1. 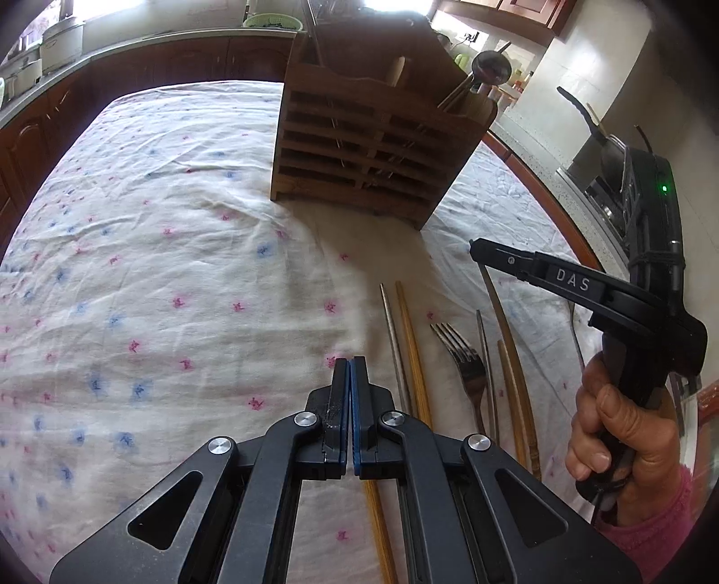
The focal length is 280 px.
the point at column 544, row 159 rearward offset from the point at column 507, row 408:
350 millimeters
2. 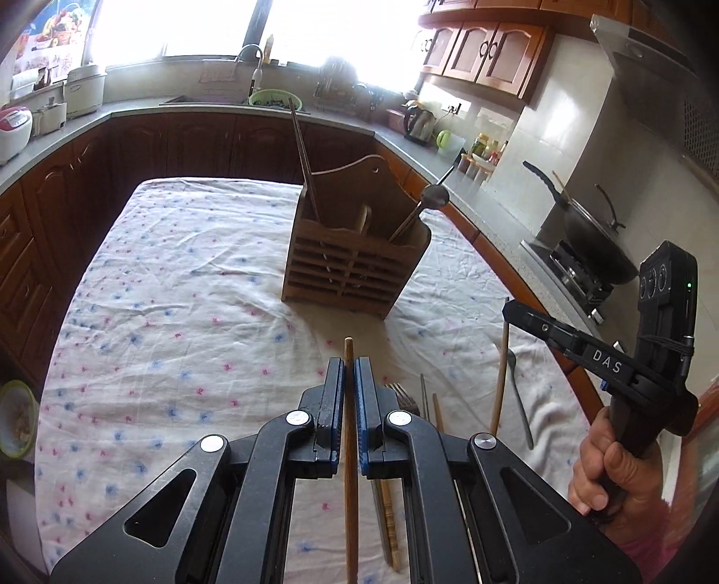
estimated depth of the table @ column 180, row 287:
303 millimeters
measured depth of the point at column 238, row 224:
426 millimeters
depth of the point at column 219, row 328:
282 millimeters
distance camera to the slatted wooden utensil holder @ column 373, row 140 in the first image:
174 millimeters
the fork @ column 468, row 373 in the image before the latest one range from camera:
163 millimeters
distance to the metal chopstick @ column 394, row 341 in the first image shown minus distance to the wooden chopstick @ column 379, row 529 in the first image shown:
65 millimeters
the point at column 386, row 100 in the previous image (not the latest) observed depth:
148 millimeters
